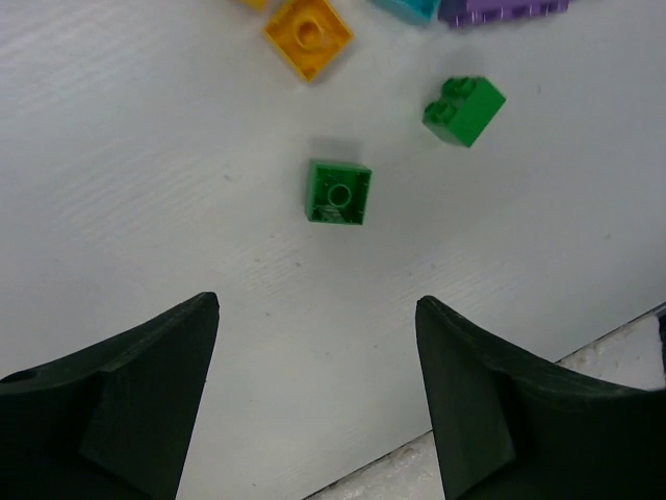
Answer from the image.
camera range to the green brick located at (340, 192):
23.5 centimeters
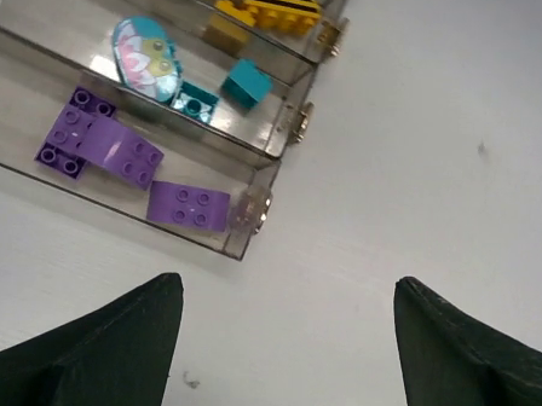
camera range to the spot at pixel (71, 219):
36.8 centimeters
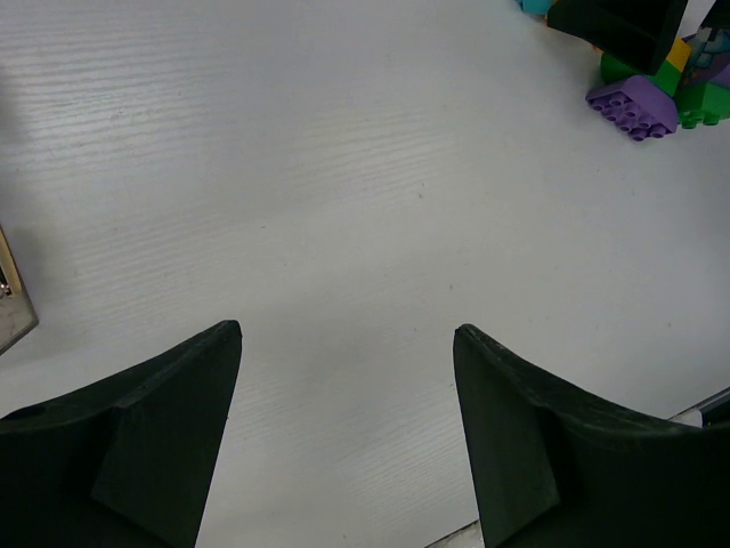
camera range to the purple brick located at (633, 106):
31.4 centimeters
